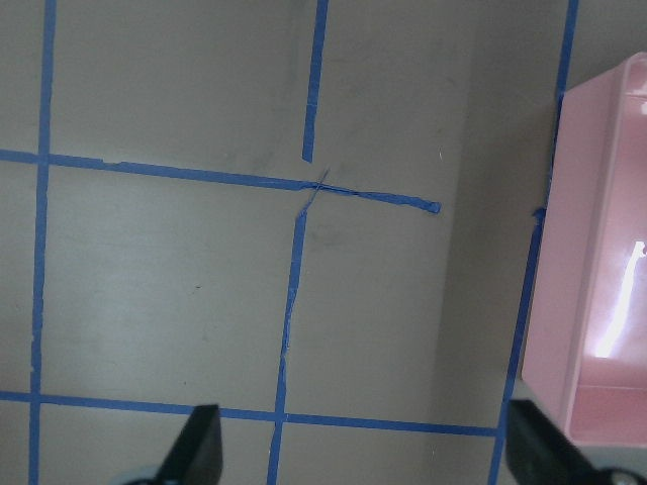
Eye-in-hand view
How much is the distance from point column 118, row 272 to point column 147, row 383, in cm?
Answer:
roughly 11.6 cm
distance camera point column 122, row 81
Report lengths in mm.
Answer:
roughly 428 mm
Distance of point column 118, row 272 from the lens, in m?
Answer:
roughly 0.454 m
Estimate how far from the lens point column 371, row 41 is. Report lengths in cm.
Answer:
roughly 43.3 cm
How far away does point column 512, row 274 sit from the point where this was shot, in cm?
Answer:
roughly 47.3 cm
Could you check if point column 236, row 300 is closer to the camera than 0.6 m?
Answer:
yes
